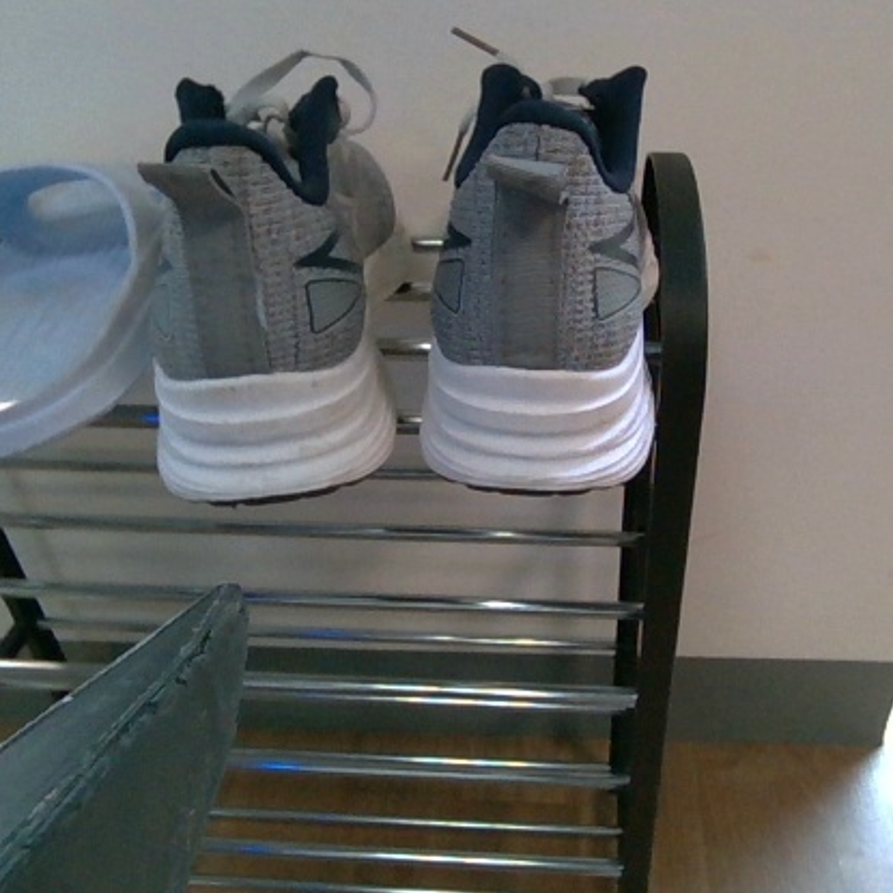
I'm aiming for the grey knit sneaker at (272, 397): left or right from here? left
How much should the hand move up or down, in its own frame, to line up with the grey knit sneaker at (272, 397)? down 6.0 cm
